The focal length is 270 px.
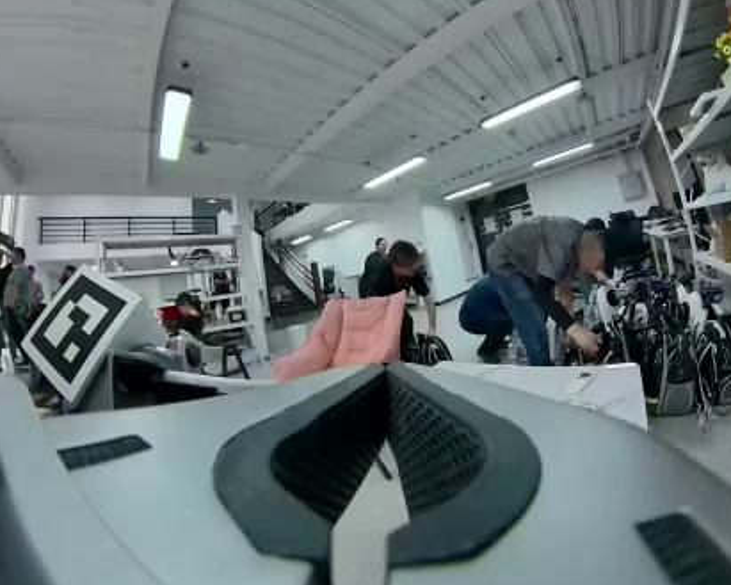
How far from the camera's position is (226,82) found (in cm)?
178.0

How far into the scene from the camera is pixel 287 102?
2.266m

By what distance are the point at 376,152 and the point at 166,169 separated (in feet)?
10.511

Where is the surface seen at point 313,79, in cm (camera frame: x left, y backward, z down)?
(53.0, -197.0, -195.9)

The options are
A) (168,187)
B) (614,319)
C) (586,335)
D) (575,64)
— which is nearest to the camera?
(586,335)

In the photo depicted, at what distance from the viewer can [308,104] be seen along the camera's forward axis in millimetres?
2353

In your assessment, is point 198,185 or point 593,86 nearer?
point 593,86

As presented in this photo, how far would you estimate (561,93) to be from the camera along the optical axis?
184.1 centimetres

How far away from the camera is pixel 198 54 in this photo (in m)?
1.371

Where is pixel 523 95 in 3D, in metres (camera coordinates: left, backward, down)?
(-2.047, -2.453, -2.452)

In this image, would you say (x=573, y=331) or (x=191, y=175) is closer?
(x=573, y=331)

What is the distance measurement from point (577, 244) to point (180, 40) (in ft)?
9.546

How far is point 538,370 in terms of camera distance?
1.093 meters

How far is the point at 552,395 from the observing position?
2.843 ft

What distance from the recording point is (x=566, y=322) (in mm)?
1088

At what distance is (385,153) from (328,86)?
198.3 cm

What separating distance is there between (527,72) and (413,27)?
159.4 cm

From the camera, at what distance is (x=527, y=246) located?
4.096 feet

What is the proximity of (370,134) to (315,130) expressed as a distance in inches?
31.65

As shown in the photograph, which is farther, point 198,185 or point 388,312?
point 198,185

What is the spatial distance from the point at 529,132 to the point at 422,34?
3.227 meters

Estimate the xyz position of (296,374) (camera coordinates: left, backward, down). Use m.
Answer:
(0.390, -1.518, 0.468)

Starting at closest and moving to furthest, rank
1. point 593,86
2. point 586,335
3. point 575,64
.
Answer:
point 586,335 → point 575,64 → point 593,86
